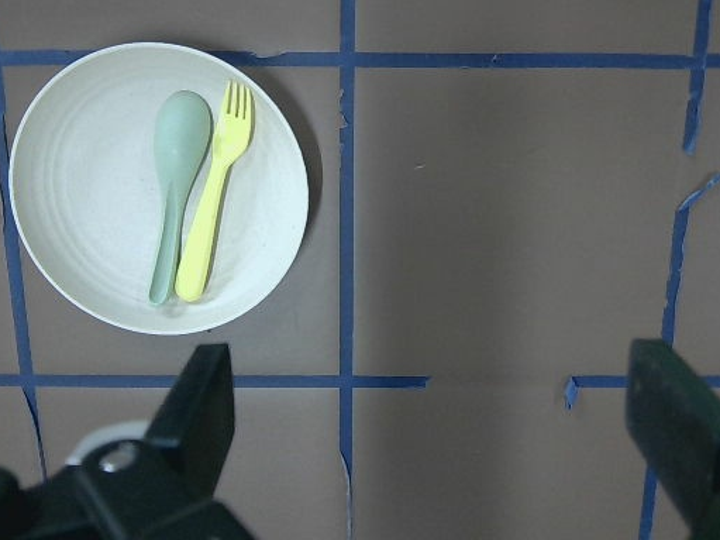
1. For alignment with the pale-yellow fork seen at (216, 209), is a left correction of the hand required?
Yes
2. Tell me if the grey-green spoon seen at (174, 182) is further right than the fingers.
No
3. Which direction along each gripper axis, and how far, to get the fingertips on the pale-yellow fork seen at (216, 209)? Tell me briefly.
Shift 13.2 cm left, 2.9 cm down and 29.3 cm forward.
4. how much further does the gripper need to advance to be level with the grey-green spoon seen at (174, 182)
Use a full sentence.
For the fingertips to be even with the grey-green spoon seen at (174, 182), the arm must advance 29.1 cm.
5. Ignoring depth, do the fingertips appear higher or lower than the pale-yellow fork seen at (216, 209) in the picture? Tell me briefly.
In the picture, the fingertips appear lower than the pale-yellow fork seen at (216, 209).
